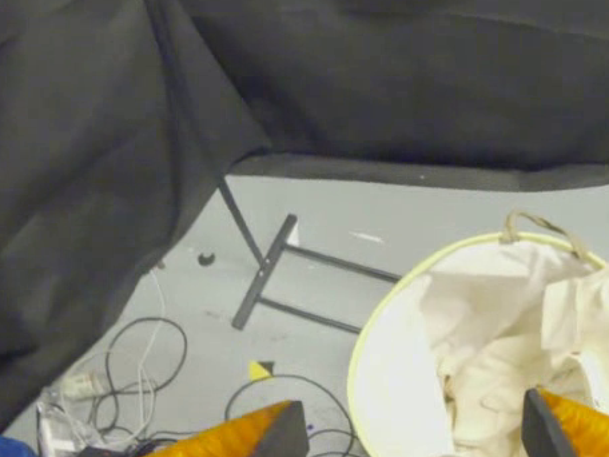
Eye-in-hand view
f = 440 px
Operator: Need the closer of the point at column 534, row 43 and the point at column 225, row 147 to the camera.
Robot: point at column 534, row 43
Operator: Camera-to-point at column 95, row 34 range? Give it in mm. A rough figure will do.
Robot: 687
Operator: Next: the point at column 223, row 408 or the point at column 492, row 10, which is closer to the camera?
Robot: point at column 492, row 10
Operator: Can you tell how far the point at column 490, row 119 is from the camera? Give it in mm. A rough figure will do.
Robot: 914
Operator: Tell me the distance from the viewpoint to the point at column 151, row 28. Give it in mm. A rough figure will do.
Robot: 751
Operator: Find the real distance, not the image one, between the point at column 534, row 43 and the point at column 492, row 10. Give it in mm. A rough figure will do.
Robot: 133
Operator: Please give distance of the point at column 490, row 119 from the point at column 223, row 408. Give it in mm. A rough figure will do.
Robot: 988
Operator: dist the point at column 151, row 28 to the point at column 225, row 147? Give it in mm. A rough figure will do.
Robot: 374
